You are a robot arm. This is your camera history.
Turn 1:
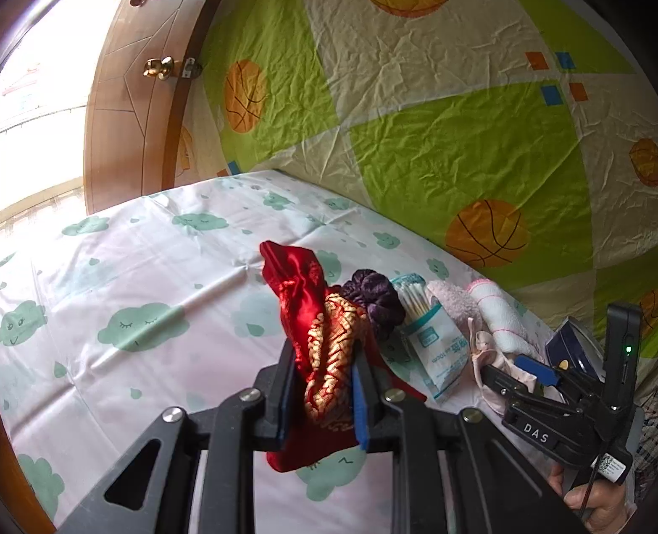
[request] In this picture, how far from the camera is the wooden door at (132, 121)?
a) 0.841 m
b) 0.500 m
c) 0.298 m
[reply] b
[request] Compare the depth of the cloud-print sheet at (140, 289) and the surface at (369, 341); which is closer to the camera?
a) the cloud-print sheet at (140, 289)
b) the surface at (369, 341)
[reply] b
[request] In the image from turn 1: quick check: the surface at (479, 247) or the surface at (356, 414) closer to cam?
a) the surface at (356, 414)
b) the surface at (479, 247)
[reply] a
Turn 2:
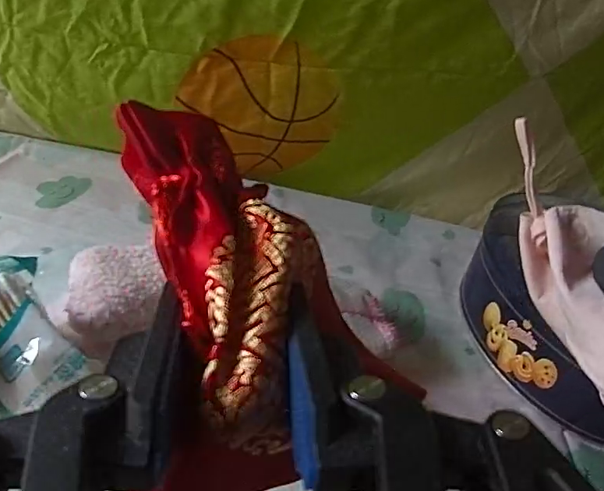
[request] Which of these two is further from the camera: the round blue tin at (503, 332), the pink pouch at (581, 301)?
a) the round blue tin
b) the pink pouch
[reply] a
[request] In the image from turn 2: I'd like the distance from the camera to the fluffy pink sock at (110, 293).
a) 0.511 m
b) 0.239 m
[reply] b
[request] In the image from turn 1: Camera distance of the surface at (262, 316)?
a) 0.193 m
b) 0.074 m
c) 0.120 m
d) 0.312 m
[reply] a
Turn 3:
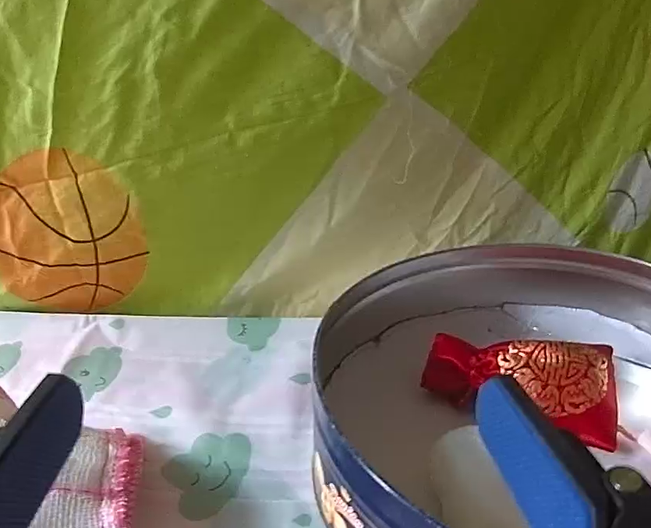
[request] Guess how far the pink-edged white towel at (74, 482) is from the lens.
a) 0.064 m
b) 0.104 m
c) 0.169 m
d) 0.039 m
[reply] c
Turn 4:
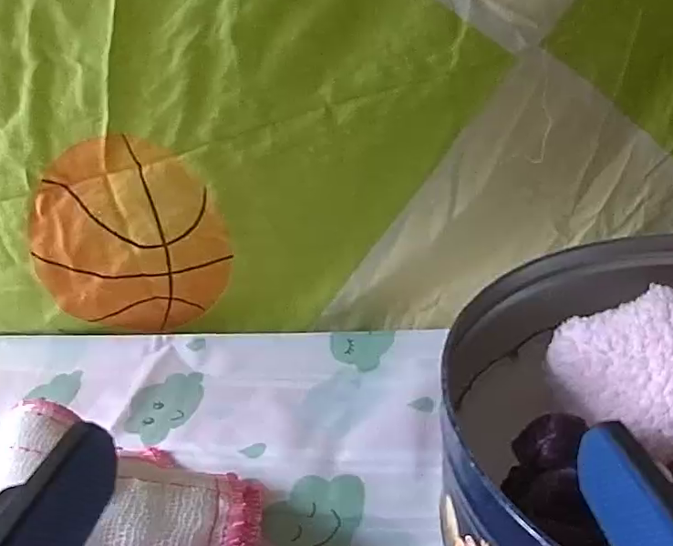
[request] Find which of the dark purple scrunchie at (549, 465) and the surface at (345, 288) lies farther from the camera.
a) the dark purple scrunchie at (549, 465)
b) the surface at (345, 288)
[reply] b
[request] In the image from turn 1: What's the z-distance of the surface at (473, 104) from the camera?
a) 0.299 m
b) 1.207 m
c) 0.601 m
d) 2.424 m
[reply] a
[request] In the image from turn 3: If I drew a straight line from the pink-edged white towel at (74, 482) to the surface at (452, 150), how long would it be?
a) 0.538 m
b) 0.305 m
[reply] b
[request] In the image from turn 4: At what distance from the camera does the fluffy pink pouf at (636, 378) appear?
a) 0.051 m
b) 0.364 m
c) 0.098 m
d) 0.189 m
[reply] d
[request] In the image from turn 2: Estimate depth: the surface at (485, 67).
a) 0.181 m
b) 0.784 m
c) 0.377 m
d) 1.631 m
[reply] c
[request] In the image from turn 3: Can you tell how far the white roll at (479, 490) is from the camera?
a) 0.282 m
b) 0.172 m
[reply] b
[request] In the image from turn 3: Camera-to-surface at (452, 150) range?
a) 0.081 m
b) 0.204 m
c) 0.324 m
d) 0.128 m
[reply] c
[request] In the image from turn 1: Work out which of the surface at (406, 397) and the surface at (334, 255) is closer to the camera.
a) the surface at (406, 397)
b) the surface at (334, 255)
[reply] a
